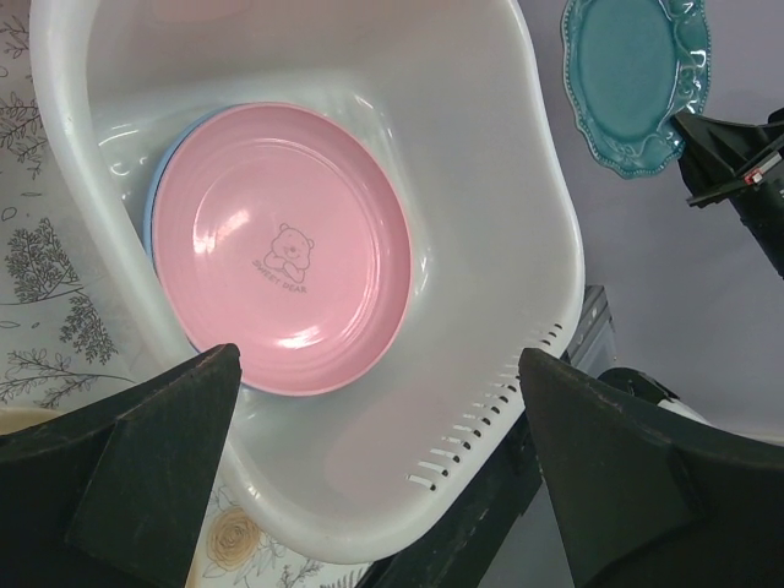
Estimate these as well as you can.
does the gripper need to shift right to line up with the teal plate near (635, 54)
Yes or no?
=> Yes
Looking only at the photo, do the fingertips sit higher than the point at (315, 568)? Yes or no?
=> Yes
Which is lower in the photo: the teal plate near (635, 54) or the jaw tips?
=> The jaw tips
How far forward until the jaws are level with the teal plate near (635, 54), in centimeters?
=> 36.6 cm
